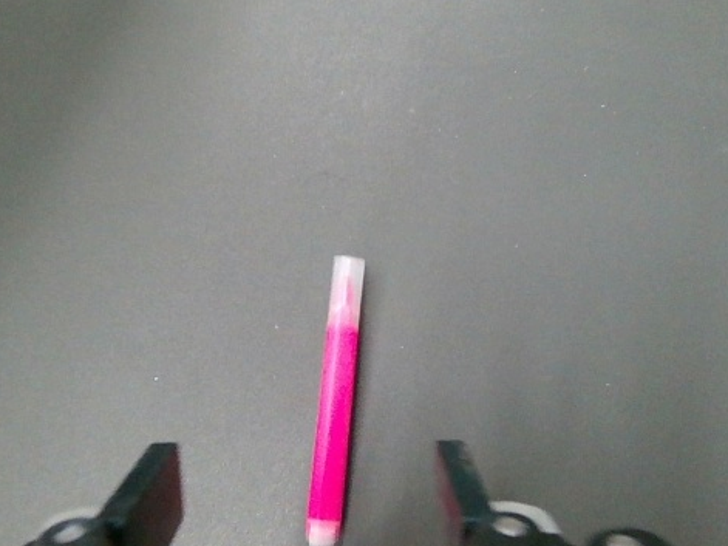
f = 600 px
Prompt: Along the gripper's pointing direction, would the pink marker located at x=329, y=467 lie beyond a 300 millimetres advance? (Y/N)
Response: N

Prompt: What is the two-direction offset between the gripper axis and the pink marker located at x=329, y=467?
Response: 2 millimetres to the right, 41 millimetres down

